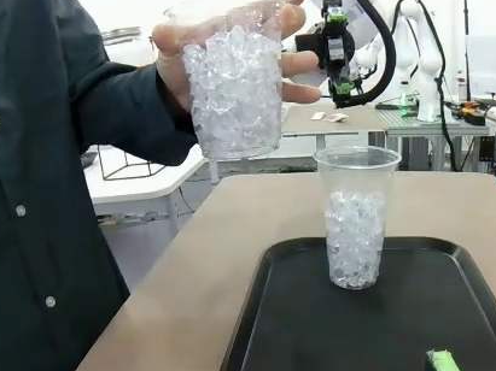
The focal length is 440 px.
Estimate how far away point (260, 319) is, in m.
0.451
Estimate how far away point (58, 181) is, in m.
0.419
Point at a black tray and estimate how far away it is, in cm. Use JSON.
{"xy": [321, 369], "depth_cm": 37.3}
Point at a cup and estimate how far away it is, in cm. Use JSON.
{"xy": [356, 174], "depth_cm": 41.8}
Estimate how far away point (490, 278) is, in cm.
49.5
